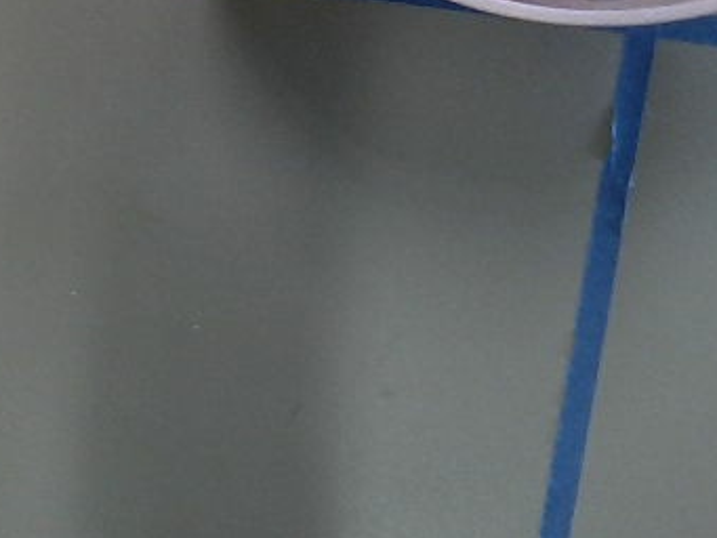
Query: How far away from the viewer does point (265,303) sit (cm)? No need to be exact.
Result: 35 cm.
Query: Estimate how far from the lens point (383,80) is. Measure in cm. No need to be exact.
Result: 34 cm.
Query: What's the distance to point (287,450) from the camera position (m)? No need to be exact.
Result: 0.36 m.
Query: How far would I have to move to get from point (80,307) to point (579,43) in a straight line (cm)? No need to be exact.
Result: 20 cm.
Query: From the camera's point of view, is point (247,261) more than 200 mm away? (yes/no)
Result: Yes.
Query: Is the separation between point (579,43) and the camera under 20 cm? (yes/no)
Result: No.
